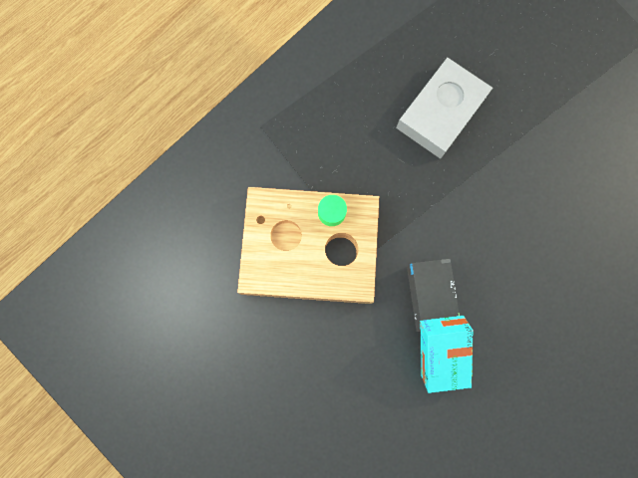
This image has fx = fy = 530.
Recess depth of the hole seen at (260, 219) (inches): 0.7 inches
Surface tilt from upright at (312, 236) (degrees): 90°
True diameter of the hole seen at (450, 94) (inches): 1.8 inches
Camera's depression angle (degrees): 79°
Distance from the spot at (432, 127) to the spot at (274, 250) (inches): 12.6 inches
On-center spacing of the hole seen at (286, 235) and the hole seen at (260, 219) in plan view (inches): 1.8 inches
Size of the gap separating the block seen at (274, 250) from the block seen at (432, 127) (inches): 4.9 inches
